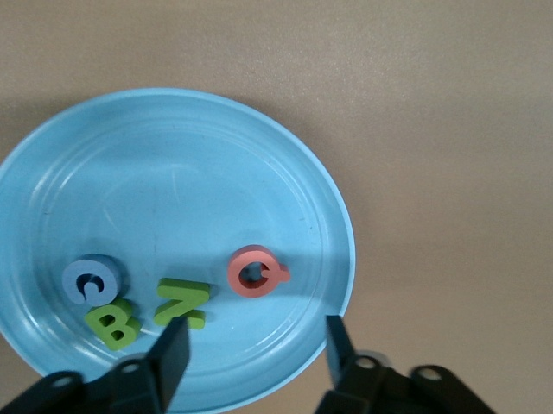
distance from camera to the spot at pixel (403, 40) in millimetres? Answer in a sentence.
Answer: I'd say 182 millimeters.
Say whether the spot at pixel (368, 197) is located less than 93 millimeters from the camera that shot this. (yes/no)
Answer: no
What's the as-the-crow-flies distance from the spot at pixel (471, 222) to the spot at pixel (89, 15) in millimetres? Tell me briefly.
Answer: Roughly 251 millimeters in a straight line.
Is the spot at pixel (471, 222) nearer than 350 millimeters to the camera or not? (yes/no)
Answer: yes
